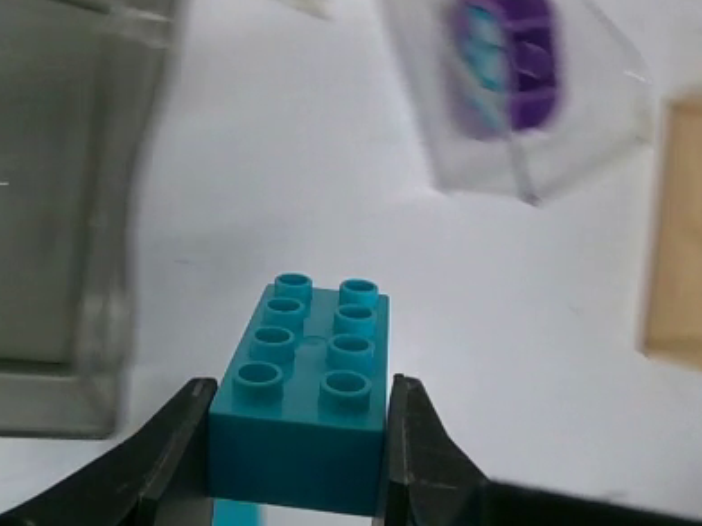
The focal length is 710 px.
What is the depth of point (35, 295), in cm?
27.4
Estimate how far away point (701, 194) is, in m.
0.424
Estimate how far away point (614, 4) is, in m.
0.378
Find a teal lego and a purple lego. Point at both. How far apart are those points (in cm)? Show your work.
Teal lego: at (298, 404), depth ≈ 13.1 cm
Purple lego: at (505, 67), depth ≈ 30.0 cm
Offset in the image plane ≈ 15.3 cm
Depth offset = 30.0 − 13.1 = 16.9 cm
Straight-line distance = √(offset in the image plane² + depth offset²) = √(15.3² + 16.9²) = 22.8 cm
